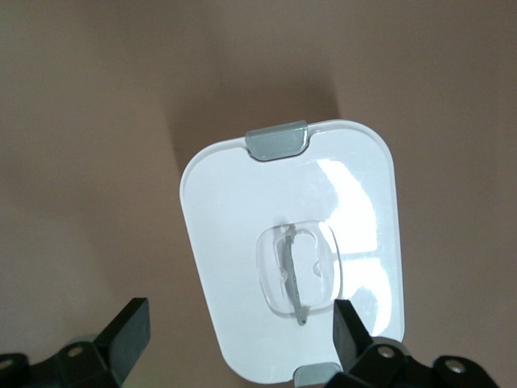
Input: Give me the width of the lid, please. Report lengths in inches.
Output: 9.3
Input: width of the grey clip located at (284, 141) (inches)?
Output: 1.3
Input: The grey clip located at (284, 141), length end to end (inches)?
Output: 2.5
